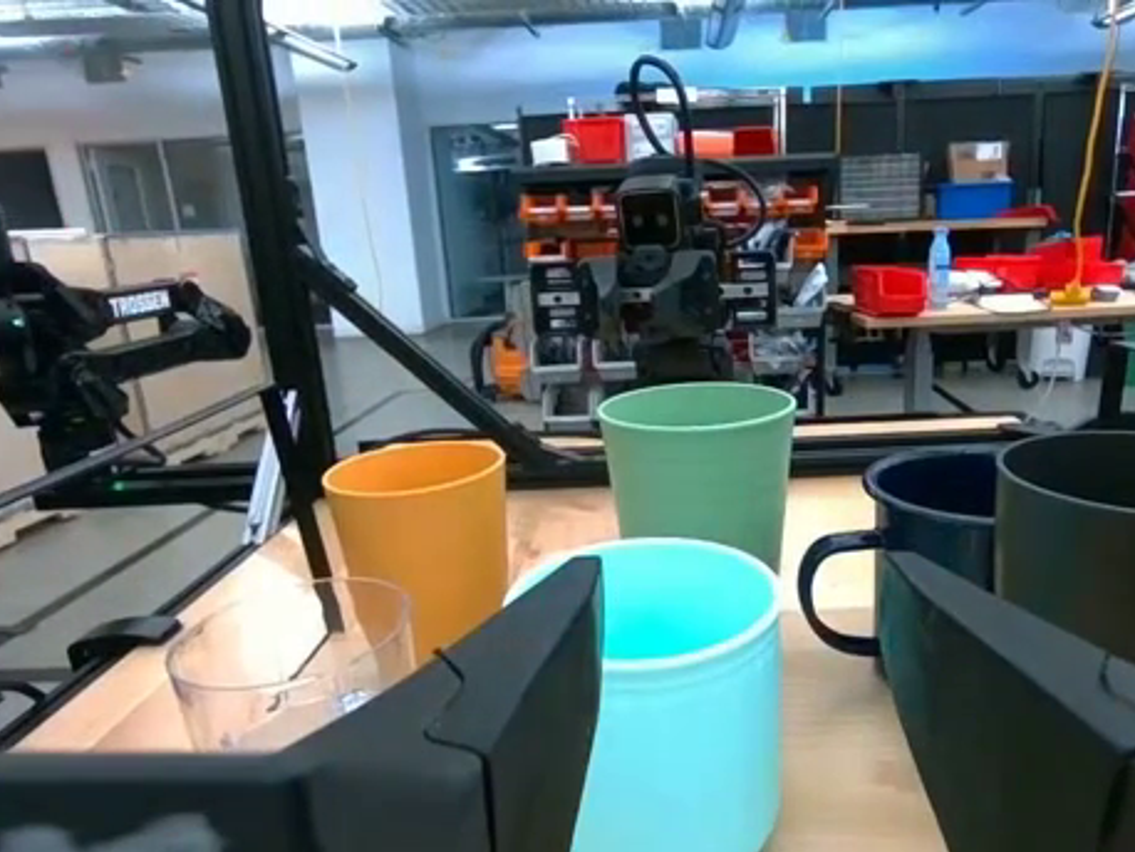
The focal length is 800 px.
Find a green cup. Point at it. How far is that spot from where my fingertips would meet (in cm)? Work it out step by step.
Where the fingertips would meet: at (739, 586), depth ≈ 10.9 cm
Green cup: at (695, 434), depth ≈ 30.9 cm
Ahead = object depth - fingertip depth = 30.9 - 10.9 = 20.0 cm
Right of the fingertips ≈ 0.2 cm
Down from the fingertips ≈ -2.4 cm
Straight-line distance = sqrt(ahead^2 + right^2 + down^2) = sqrt(20.0^2 + 0.2^2 + (-2.4)^2) = 20.1 cm
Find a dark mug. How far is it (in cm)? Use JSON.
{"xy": [933, 486], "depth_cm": 38.1}
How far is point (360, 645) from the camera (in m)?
0.29
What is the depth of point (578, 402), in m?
2.43
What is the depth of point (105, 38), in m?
4.59
